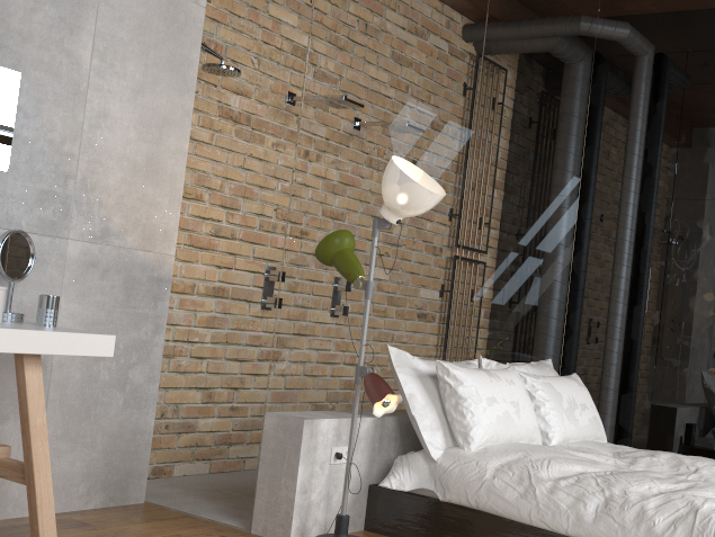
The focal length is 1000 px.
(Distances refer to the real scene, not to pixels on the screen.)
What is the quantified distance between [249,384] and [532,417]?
168 centimetres

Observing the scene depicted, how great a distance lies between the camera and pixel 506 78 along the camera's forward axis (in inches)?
218

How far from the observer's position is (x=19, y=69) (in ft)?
12.6

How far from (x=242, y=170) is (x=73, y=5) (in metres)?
1.61

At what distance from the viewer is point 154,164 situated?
4.38 metres

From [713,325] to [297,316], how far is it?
3653 millimetres

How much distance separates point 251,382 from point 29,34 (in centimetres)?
240

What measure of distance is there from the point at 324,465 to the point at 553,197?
8.95ft

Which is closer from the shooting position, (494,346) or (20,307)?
(20,307)

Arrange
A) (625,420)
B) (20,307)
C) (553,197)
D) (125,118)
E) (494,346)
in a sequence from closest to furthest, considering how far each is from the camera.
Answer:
(20,307) → (125,118) → (494,346) → (553,197) → (625,420)

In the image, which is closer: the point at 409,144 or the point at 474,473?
the point at 474,473

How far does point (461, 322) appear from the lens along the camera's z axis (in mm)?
5326

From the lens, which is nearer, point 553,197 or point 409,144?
point 409,144

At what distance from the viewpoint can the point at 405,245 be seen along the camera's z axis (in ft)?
15.9

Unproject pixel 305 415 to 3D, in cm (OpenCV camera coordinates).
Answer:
(-21, 61, 413)

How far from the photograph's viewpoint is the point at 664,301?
22.7 feet

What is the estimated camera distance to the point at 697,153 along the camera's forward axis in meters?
6.90

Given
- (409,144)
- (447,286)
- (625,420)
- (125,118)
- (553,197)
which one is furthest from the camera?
(625,420)

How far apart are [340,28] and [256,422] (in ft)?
7.77

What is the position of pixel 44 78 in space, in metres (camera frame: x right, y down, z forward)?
(-1.20, -0.73, 3.91)

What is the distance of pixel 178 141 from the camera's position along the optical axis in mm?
4482

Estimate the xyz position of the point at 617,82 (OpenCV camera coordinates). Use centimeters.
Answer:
(192, -137, 731)

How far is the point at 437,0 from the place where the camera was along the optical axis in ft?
16.2
